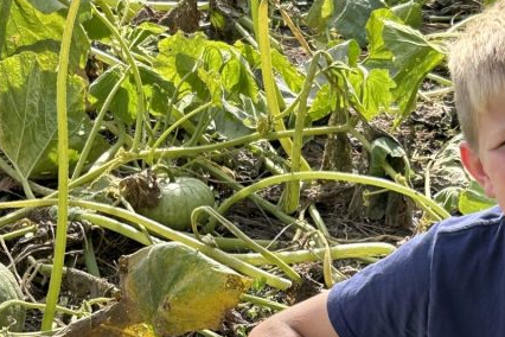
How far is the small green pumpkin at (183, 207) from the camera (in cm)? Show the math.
Endpoints: (197, 179), (167, 227)
Actual size ≈ 10.2 cm
Size in pixels = √((197 - 167)² + (227 - 179)²) = 57 px
Focal length ≈ 1440 px
Distance = focal length × actual size / size in pixels = 1440 × 10.2 / 57 = 257.7 cm
